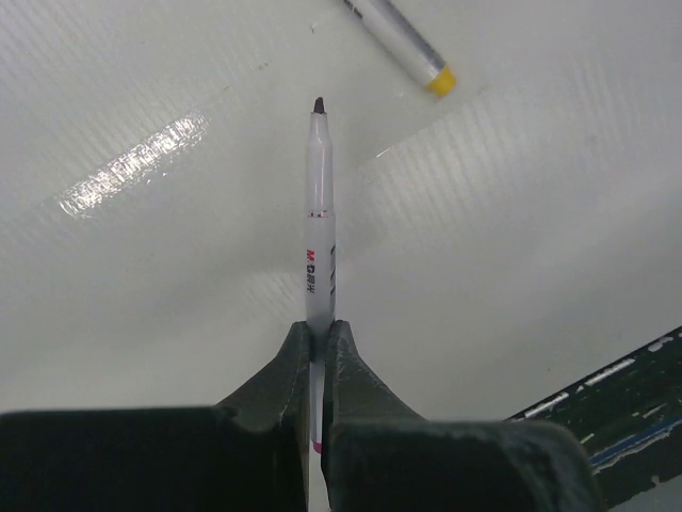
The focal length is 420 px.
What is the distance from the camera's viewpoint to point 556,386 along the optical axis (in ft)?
0.737

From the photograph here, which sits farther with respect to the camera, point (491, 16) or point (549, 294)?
point (549, 294)

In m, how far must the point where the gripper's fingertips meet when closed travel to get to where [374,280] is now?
0.041

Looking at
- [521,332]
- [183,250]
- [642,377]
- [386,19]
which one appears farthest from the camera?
[642,377]

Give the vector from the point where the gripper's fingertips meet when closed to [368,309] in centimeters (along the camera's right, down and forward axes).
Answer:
(1.8, -0.3, 3.7)

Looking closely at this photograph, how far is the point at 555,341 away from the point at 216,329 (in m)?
0.167

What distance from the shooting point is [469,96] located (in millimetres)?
154

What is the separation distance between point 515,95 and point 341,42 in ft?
0.226

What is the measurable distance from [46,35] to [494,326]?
0.207m

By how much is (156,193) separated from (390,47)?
97 millimetres

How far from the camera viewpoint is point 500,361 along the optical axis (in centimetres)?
21.0

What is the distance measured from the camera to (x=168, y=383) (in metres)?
0.185

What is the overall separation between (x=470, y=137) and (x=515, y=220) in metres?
0.043

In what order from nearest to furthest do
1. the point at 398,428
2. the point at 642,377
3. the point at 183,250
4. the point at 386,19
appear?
the point at 398,428
the point at 386,19
the point at 183,250
the point at 642,377

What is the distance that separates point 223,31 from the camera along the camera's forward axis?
13.3 cm

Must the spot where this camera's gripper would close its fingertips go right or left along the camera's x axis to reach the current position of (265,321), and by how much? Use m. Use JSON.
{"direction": "left", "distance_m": 0.027}

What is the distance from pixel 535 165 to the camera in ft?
0.557

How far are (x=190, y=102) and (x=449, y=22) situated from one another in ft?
0.308

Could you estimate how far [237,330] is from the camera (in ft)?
0.587

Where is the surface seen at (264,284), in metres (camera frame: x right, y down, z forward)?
(-0.034, 0.010, 0.172)

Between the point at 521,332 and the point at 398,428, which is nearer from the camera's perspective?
the point at 398,428

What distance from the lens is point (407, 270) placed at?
180 millimetres

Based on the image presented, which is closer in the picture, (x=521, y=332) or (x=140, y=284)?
(x=140, y=284)

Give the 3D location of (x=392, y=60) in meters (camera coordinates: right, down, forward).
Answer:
(0.016, -0.070, 0.145)

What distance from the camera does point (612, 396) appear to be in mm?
231

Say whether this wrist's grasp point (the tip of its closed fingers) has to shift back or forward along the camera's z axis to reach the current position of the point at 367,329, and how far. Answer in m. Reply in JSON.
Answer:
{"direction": "forward", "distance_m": 0.041}

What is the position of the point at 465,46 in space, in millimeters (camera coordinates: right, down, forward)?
(43, -76, 147)
